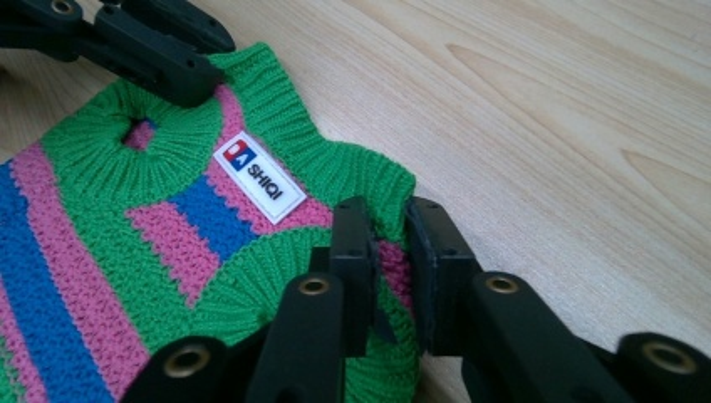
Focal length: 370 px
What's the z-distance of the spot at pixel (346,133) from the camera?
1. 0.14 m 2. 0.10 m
1.
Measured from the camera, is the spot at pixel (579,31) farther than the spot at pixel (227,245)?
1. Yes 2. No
1.
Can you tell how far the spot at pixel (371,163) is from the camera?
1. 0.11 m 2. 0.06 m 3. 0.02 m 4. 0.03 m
1.
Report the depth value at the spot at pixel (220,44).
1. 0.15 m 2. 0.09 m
1.
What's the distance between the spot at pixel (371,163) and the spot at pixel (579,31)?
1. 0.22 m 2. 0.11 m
2.
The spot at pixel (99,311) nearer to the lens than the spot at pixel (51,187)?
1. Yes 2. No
1.
